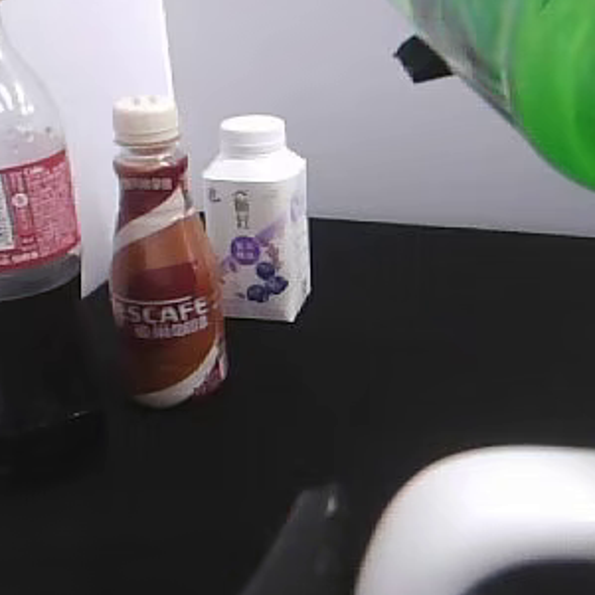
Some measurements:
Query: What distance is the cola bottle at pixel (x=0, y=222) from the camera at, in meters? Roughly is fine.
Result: 0.43 m
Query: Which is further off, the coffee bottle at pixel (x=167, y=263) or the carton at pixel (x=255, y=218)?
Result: the carton
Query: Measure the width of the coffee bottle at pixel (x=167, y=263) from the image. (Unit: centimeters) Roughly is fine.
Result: 5 cm
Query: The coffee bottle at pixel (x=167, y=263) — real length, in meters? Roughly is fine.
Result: 0.17 m
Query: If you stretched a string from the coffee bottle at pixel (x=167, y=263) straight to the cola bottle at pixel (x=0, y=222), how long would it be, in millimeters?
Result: 108 mm
